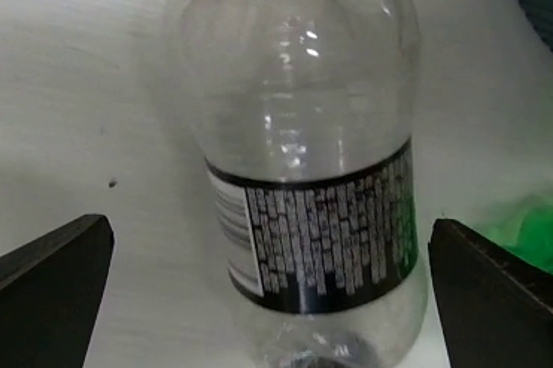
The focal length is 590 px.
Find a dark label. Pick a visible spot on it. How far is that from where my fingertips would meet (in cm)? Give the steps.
Where the fingertips would meet: at (267, 231), depth ≈ 14.9 cm
Dark label: at (315, 248), depth ≈ 14.0 cm
Ahead = object depth − fingertip depth = 14.0 − 14.9 = -0.9 cm
Right of the fingertips ≈ 1.2 cm
Down from the fingertips ≈ 0.3 cm
Straight-line distance = √(ahead² + right² + down²) = √((-0.9)² + 1.2² + 0.3²) = 1.5 cm
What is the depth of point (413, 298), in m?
0.163
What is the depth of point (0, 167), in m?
0.175
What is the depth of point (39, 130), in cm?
17.3
